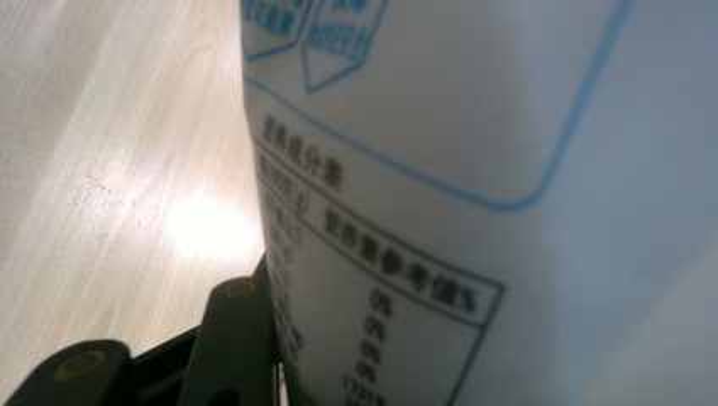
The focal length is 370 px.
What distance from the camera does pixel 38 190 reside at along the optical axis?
12.7cm

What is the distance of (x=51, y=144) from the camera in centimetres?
12.8

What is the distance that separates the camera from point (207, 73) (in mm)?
220

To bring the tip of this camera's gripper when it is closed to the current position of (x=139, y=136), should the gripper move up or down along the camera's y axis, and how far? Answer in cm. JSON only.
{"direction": "up", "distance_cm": 3.8}

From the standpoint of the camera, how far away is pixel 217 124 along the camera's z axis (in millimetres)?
246

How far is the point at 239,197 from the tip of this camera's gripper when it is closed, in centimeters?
22.8

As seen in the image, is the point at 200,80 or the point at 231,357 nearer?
the point at 231,357

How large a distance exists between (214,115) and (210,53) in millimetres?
39

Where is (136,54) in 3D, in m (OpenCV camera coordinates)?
(-0.097, -0.065, 0.159)

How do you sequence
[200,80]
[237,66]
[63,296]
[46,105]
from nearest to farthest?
1. [46,105]
2. [63,296]
3. [200,80]
4. [237,66]

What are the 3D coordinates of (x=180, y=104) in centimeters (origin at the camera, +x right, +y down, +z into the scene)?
(-9.7, -5.4, 19.9)

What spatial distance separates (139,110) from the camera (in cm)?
16.9

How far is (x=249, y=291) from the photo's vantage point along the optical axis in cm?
8.4

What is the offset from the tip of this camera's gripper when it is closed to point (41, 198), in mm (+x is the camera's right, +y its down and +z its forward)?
(-120, -8, 16)

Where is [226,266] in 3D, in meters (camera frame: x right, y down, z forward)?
(-0.114, 0.055, 0.317)

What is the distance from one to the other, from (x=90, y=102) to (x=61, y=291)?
7.6cm

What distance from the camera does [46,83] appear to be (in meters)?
0.122

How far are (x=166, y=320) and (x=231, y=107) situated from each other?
0.149 metres

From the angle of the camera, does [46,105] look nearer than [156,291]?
Yes

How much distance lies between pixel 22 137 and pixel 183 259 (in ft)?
0.447

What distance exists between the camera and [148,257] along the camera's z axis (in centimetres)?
20.0

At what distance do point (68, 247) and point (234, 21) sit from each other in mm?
169

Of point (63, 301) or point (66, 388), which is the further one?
point (63, 301)

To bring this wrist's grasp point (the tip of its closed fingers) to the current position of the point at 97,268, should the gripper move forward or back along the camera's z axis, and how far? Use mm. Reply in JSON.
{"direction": "forward", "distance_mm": 50}

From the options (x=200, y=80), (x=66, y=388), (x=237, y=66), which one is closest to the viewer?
(x=66, y=388)

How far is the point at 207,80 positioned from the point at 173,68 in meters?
0.036

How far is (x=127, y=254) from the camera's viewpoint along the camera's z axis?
7.14 inches
